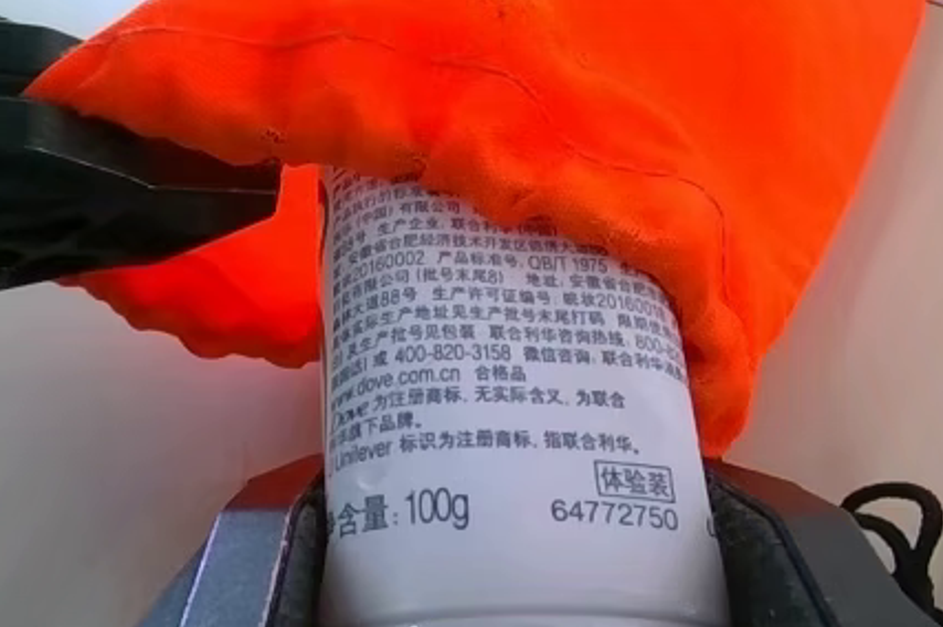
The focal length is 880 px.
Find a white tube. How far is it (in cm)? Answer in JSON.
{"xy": [495, 508], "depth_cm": 7.4}
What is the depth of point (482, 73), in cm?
8.6
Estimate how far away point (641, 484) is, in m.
0.077
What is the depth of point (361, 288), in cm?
8.7
